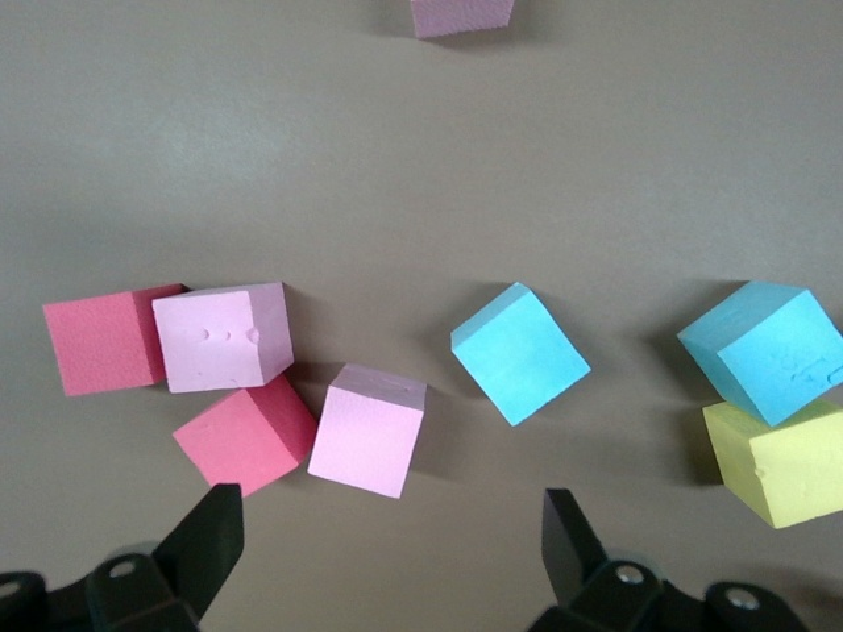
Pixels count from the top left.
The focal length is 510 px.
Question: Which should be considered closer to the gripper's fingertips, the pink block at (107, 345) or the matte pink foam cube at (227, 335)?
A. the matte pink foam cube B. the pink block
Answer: A

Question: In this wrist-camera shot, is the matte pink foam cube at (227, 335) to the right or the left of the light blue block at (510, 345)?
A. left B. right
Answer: A

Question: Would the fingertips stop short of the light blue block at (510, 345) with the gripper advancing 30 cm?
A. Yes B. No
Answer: B

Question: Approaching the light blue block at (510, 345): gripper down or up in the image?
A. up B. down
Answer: A

